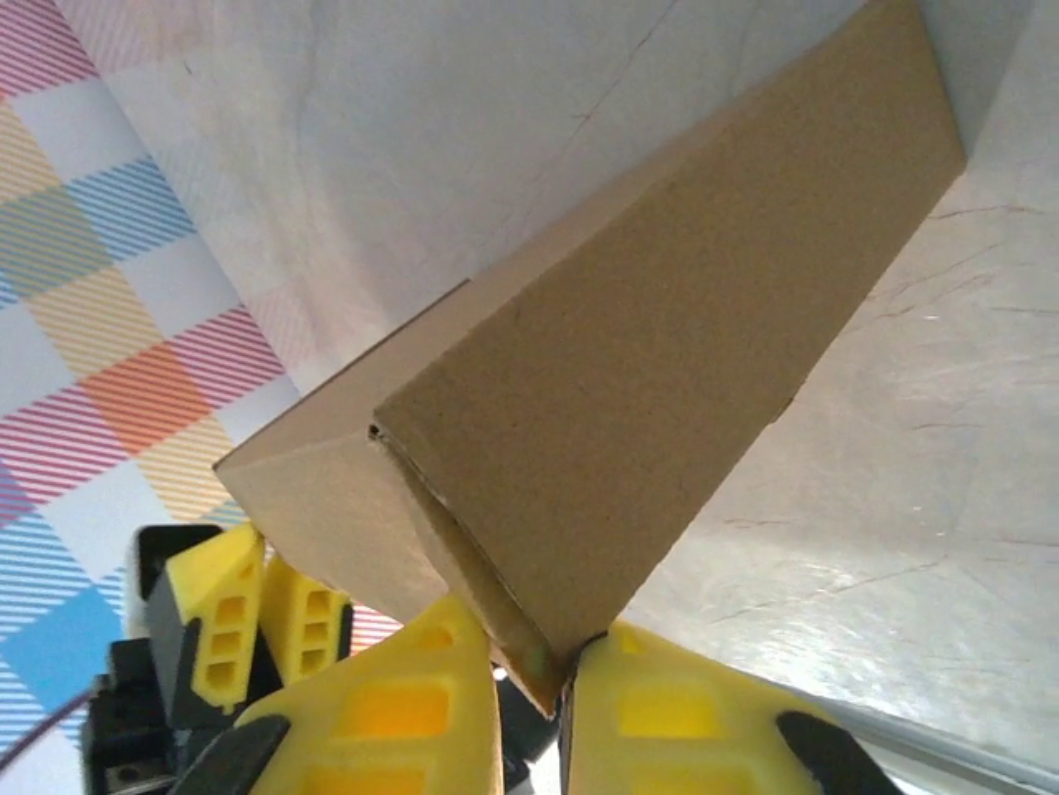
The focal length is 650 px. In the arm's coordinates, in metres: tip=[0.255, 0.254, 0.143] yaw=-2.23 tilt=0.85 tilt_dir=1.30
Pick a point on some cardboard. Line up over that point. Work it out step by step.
Cardboard: at (517, 454)
Spot straight below the gripper: (922, 283)
Gap right in the image ~ -0.006 m
Gap up in the image ~ 0.034 m (measured in the arm's xy plane; from this camera angle, the point appears below the landing spot)
Image right, in the arm's axes = (cos(yaw), sin(yaw)) = (cos(-2.23), sin(-2.23)) = (-0.612, -0.790)
Image up, in the arm's axes = (-sin(yaw), cos(yaw)) = (0.790, -0.612)
Move = gap right * image right + gap up * image up = -0.006 * (-0.612, -0.790) + 0.034 * (0.790, -0.612) = (0.031, -0.016) m
Target = tip + move = (0.255, 0.254) + (0.031, -0.016) = (0.286, 0.238) m
Distance to move = sqrt(0.031**2 + (-0.016)**2) = 0.035 m
Lined up before the move (within 0.02 m)? 0.035 >= 0.02, so no
